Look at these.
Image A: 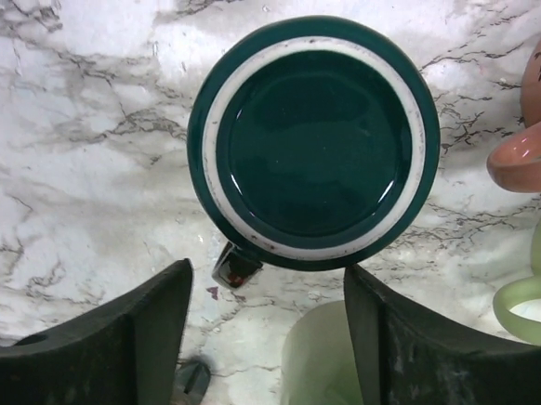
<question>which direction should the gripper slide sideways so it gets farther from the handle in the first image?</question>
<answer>left</answer>
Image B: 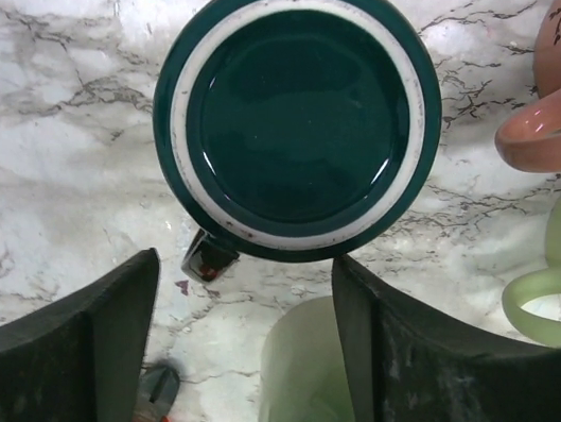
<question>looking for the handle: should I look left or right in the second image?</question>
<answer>right</answer>
